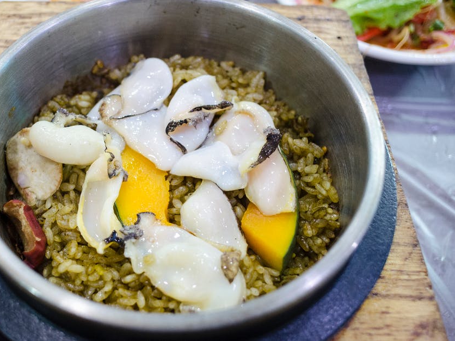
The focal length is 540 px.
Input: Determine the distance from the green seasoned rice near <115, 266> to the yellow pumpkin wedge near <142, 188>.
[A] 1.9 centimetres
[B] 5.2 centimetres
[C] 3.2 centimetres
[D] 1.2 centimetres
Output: C
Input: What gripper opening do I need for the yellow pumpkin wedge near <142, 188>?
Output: 2.3 centimetres
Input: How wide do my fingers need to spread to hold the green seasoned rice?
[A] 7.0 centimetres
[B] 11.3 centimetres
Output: B
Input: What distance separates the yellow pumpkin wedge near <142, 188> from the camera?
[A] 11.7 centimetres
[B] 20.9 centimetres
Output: B
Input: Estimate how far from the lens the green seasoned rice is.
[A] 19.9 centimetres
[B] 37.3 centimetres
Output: A
